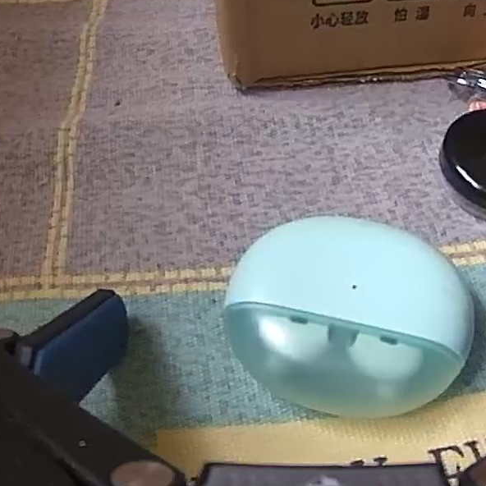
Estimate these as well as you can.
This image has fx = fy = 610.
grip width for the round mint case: 58 millimetres
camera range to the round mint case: 131 millimetres
